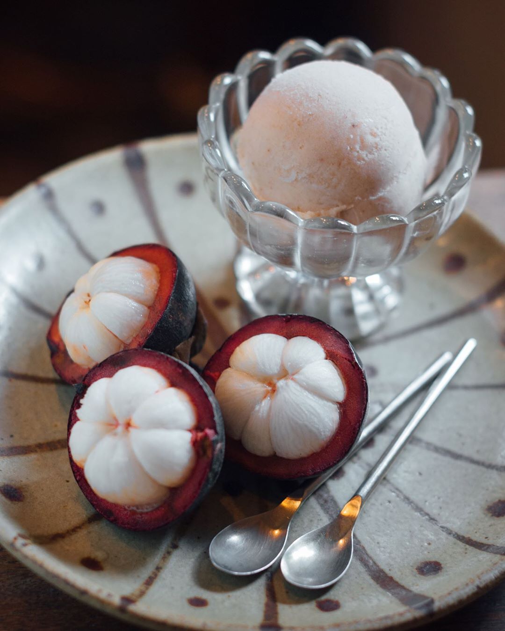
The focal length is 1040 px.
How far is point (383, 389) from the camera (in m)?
0.378
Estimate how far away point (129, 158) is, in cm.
43.9
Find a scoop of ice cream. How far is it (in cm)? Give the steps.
Location: (333, 144)
Opposite edges: (246, 119), (424, 170)
Size in the image = sqrt((424 - 246)^2 + (170 - 119)^2) = 185 px
Actual size: about 6.6 cm
Depth = focal length * actual size / size in the image = 1040 * 6.6 / 185 = 37.1 cm
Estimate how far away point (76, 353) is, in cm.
34.2
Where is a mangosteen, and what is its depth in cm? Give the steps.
Location: (145, 438)
Opposite edges: (141, 349), (148, 529)
Size in the image = sqrt((148 - 141)^2 + (529 - 349)^2) = 180 px
Actual size: about 5.3 cm
Depth = focal length * actual size / size in the image = 1040 * 5.3 / 180 = 30.6 cm
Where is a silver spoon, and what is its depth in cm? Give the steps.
Location: (337, 534)
Opposite edges: (298, 585), (473, 339)
Size in the image = sqrt((473 - 298)^2 + (585 - 339)^2) = 302 px
Actual size: about 9.4 cm
Depth = focal length * actual size / size in the image = 1040 * 9.4 / 302 = 32.4 cm
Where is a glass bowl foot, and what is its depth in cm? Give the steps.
Location: (318, 295)
Opposite edges: (237, 281), (396, 307)
Size in the image = sqrt((396 - 237)^2 + (307 - 281)^2) = 161 px
Actual size: about 6.4 cm
Depth = focal length * actual size / size in the image = 1040 * 6.4 / 161 = 41.3 cm
